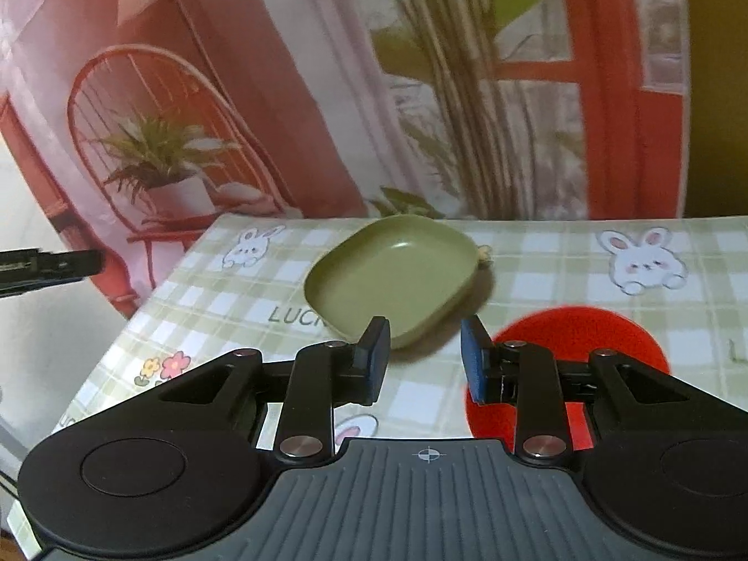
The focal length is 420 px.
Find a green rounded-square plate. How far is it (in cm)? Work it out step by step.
Location: (396, 278)
Opposite edges: (330, 328), (462, 233)
Size in the image = sqrt((462 - 330)^2 + (328 - 233)^2) = 163 px
Real size: about 14.8 cm
Distance = focal length * real size / size in the image = 420 * 14.8 / 163 = 38.1 cm
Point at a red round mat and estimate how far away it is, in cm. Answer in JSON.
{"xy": [581, 336], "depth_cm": 24.5}
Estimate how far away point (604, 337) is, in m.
0.236
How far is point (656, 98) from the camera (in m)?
0.328
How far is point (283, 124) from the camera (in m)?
0.478
